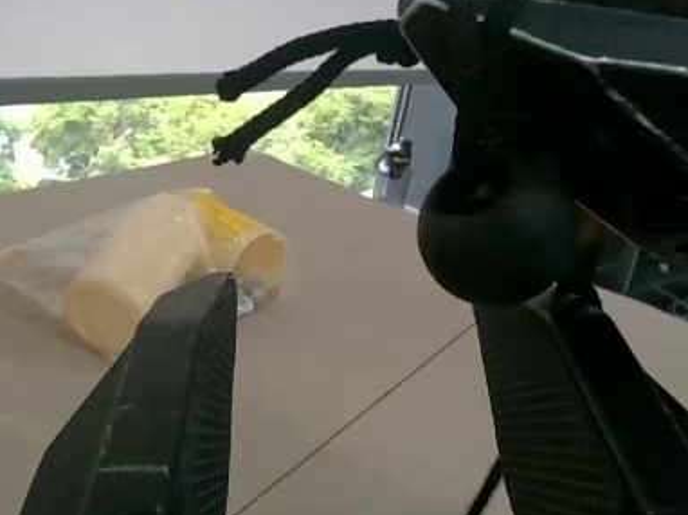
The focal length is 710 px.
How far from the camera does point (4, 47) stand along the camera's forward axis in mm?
676

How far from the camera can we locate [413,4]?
6.5 centimetres

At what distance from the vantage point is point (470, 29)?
0.06 meters

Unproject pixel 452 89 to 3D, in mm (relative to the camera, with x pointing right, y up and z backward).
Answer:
(10, 16, -67)

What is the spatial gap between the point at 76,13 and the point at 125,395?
75.4 cm

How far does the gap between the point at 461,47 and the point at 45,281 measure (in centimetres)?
40.2

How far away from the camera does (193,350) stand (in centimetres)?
7.3

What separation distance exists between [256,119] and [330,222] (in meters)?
0.59

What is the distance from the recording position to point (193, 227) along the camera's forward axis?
1.553 feet

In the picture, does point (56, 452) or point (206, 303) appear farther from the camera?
point (206, 303)

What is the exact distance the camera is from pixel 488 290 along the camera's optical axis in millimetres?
76

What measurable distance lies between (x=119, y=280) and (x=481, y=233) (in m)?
0.36

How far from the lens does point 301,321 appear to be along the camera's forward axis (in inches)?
19.96

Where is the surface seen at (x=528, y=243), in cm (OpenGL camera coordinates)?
(1.8, 0.1, -7.1)

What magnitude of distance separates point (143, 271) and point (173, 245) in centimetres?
3.9

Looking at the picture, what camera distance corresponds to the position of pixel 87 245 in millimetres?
433

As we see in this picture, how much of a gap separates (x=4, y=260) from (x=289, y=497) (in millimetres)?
236

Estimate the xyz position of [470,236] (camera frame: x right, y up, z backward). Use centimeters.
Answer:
(1.2, 0.2, -7.2)

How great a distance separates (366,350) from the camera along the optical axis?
48.7 cm
